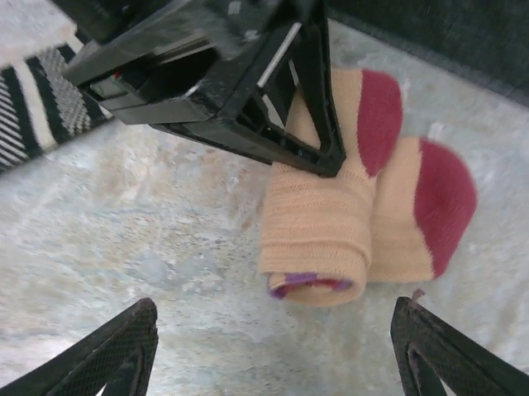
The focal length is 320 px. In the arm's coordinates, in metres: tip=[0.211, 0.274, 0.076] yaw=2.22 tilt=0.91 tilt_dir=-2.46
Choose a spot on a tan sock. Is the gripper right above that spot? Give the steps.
Tan sock: at (315, 260)
Where the gripper would land: (279, 331)
Offset right in the image: about 0.015 m
Offset up in the image: about 0.024 m
Image right, in the arm's axes = (cos(yaw), sin(yaw)) = (cos(2.22), sin(2.22)) = (-0.605, 0.797)
Image up, in the arm's axes = (-sin(yaw), cos(yaw)) = (-0.797, -0.605)
Move = offset right * image right + offset up * image up = 0.015 * (-0.605, 0.797) + 0.024 * (-0.797, -0.605) = (-0.028, -0.003) m
Goal = tip + move = (0.211, 0.274) + (-0.028, -0.003) = (0.183, 0.271) m
Length of the move = sqrt((-0.028)^2 + (-0.003)^2) = 0.028 m
Lined up (within 0.02 m)? 0.028 >= 0.02, so no
